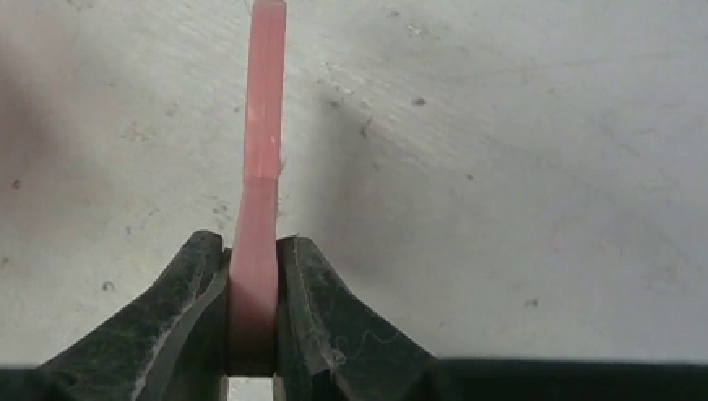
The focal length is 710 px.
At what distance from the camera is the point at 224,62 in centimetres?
35.7

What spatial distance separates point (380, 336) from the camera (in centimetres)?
9.1

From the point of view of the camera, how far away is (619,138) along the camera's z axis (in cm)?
33.5

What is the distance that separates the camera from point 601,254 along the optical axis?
0.334 m

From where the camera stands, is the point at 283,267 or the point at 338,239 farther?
the point at 338,239

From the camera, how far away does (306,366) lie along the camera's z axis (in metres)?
0.080

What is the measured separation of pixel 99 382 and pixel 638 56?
318 mm

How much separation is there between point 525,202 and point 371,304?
3.39 inches

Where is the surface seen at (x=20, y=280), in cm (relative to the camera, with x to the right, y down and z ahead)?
(-18.1, 4.4, 36.4)

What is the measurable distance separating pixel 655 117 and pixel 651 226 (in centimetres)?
4.9

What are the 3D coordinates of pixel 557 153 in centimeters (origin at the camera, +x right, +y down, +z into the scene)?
(9.2, -2.2, 33.8)

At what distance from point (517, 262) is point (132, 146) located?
7.88 inches

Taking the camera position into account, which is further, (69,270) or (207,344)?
(69,270)

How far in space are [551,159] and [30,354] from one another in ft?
0.928

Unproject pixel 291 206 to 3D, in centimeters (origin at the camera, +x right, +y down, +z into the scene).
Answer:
(-3.2, 0.3, 35.0)

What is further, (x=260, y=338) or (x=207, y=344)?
(x=260, y=338)

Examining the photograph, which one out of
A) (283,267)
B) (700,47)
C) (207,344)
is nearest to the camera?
(207,344)

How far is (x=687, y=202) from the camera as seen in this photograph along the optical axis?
0.331 meters

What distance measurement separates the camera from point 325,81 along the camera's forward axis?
1.150ft

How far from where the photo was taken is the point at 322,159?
0.349 m

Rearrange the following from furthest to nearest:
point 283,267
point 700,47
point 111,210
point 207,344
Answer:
point 111,210 > point 700,47 > point 283,267 > point 207,344

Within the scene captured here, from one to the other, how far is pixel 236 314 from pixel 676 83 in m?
0.275

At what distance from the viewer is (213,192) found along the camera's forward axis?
1.165ft
